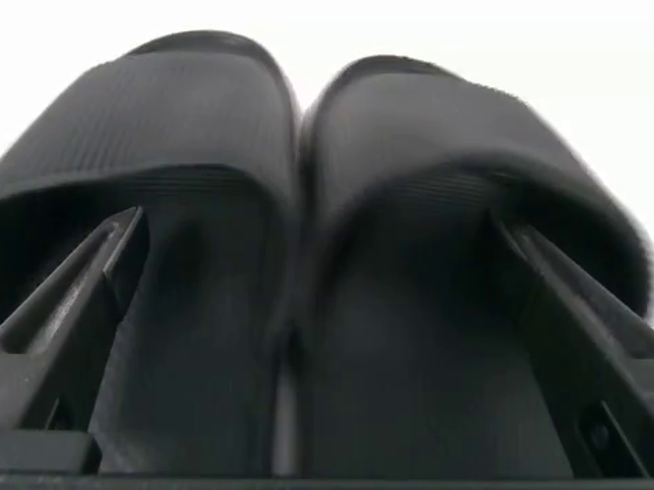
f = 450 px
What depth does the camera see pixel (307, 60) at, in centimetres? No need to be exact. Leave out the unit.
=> 22
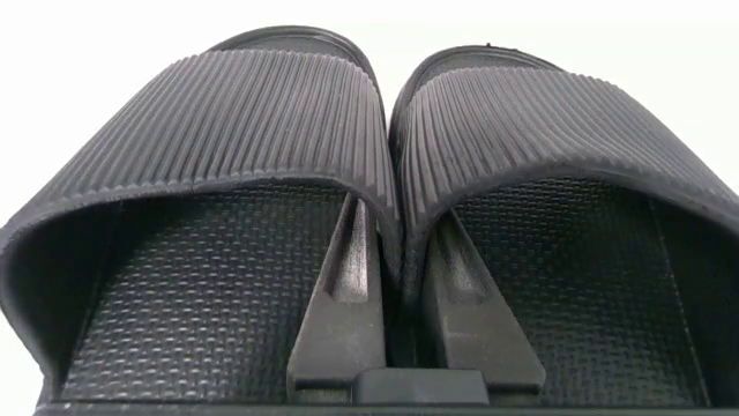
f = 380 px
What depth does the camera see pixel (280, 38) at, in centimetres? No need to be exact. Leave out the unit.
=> 15
